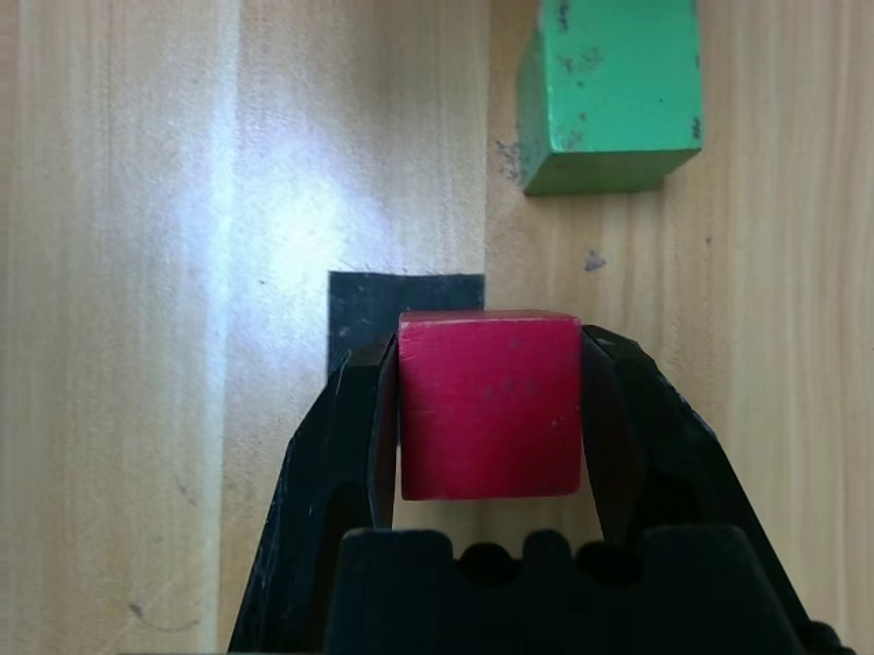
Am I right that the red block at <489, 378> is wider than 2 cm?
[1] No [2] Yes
[2] Yes
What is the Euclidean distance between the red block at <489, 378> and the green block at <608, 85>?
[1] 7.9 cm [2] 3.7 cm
[1] 7.9 cm
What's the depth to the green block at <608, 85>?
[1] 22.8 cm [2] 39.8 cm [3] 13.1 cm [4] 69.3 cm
[3] 13.1 cm
